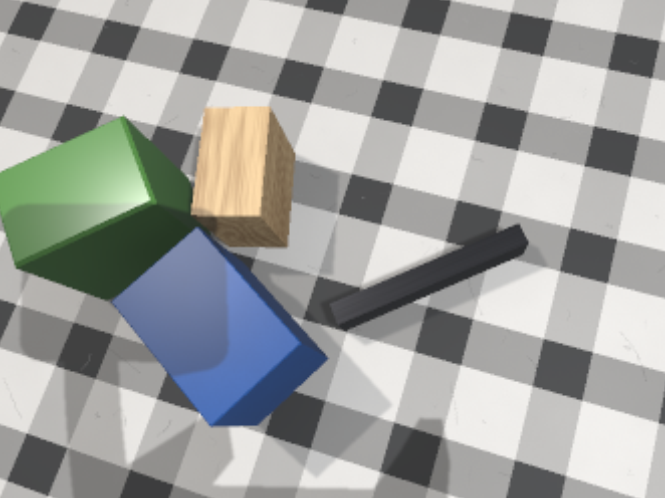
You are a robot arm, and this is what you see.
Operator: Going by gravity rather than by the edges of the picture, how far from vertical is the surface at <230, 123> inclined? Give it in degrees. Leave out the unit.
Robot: 90
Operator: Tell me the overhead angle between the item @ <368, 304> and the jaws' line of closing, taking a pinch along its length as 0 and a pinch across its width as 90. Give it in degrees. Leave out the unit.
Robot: 23
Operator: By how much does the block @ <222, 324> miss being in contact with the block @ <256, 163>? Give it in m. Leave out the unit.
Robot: 0.008
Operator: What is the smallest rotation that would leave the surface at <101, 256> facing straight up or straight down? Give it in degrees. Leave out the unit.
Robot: 90
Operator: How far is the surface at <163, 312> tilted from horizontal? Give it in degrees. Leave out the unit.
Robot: 0
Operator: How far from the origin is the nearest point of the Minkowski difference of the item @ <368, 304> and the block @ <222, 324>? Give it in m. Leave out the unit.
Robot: 0.013
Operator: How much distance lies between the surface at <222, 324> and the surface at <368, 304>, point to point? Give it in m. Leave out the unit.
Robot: 0.061
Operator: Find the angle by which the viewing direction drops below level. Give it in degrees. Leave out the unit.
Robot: 71
